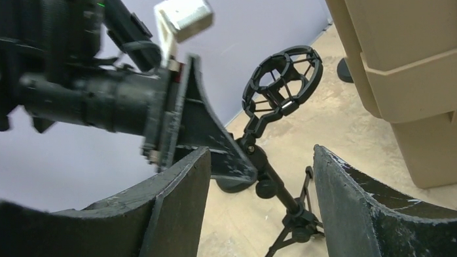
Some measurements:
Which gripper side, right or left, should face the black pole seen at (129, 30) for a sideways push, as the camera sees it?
Left
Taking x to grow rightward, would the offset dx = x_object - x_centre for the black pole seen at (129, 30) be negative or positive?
Negative
